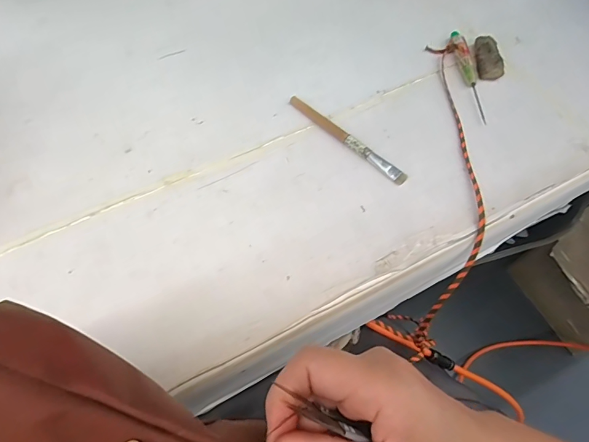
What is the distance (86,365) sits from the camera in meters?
0.166

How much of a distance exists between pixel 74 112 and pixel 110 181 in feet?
0.301

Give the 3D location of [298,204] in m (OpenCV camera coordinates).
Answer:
(0.003, -0.013, 0.333)

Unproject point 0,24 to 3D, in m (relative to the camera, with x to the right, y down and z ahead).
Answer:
(-0.324, -0.216, 0.453)

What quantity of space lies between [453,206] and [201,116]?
235mm

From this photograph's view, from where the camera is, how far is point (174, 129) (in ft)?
1.223

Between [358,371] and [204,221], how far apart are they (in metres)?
0.188

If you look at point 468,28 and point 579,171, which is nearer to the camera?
point 579,171

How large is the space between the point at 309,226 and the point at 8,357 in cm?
21.3

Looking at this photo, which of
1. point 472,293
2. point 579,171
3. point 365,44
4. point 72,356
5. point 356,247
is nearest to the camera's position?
point 72,356

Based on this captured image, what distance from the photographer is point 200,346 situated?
0.278m

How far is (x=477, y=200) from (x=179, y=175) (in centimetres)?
24.5

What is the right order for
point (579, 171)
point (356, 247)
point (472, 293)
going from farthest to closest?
point (472, 293) → point (579, 171) → point (356, 247)

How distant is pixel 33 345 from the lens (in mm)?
158

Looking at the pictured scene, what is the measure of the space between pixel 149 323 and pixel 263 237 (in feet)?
0.335

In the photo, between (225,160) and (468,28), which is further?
(468,28)

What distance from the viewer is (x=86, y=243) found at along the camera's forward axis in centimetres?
32.0

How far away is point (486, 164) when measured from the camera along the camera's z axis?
0.360 meters

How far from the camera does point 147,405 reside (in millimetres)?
166

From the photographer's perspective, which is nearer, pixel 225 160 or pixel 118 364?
pixel 118 364

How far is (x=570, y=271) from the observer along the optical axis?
818mm

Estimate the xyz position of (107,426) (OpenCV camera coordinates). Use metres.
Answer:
(-0.070, 0.077, 0.154)

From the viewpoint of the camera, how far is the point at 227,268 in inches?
12.04
